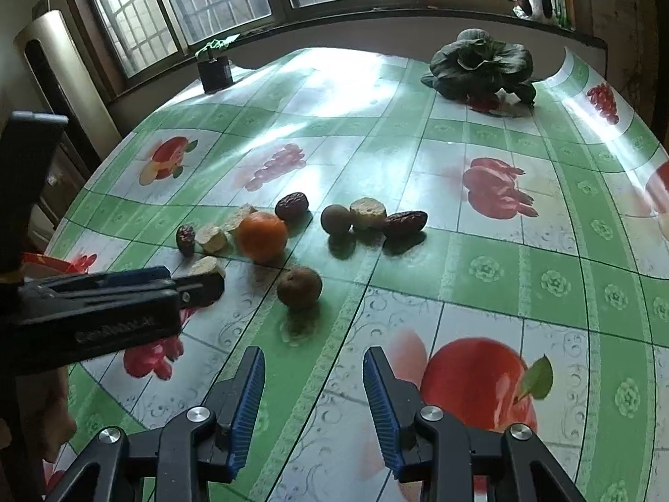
**If I drag the round brown fruit at (299, 287) straight toward the leafy green vegetable at (478, 64), which way does it move in the image, left or right?**
Right

**Which side of the leafy green vegetable at (478, 64) would you tap to send it away from the middle of the picture, left or right?**
Left

**Were the two exactly the same model, which would appear tinier in this gripper's view, the leafy green vegetable at (478, 64) or the round brown fruit at (299, 287)?**
The leafy green vegetable

